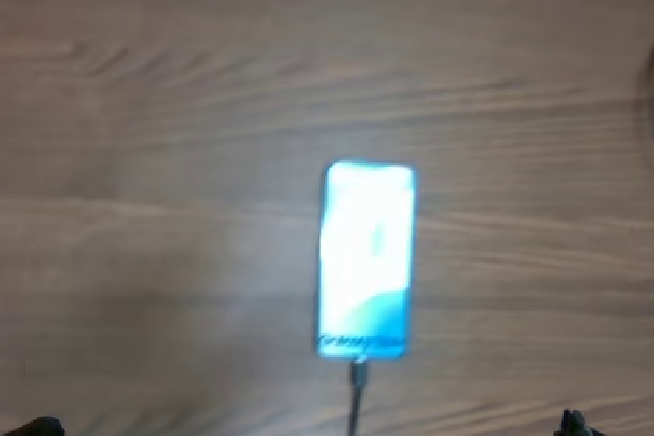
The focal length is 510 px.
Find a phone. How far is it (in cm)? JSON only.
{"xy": [366, 259], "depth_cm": 41.4}
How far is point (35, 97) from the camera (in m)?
0.38
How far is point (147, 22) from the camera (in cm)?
39.5
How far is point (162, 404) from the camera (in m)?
0.39
